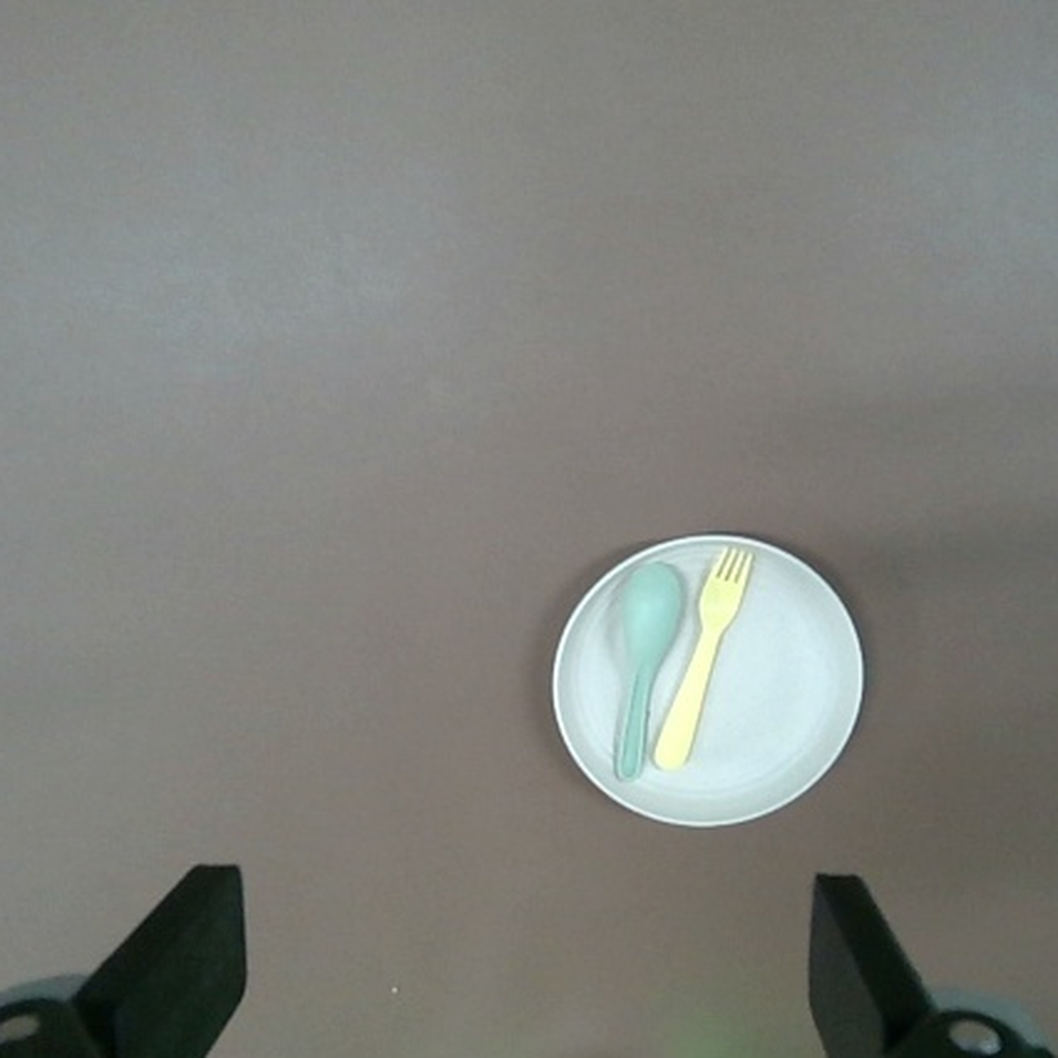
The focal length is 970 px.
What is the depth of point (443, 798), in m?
0.664
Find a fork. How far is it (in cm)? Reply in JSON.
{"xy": [728, 577], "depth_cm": 61.9}
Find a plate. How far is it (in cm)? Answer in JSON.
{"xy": [778, 716], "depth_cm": 64.5}
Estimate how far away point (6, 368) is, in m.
0.593
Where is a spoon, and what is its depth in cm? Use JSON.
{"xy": [651, 597], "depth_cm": 61.0}
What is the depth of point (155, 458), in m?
0.607
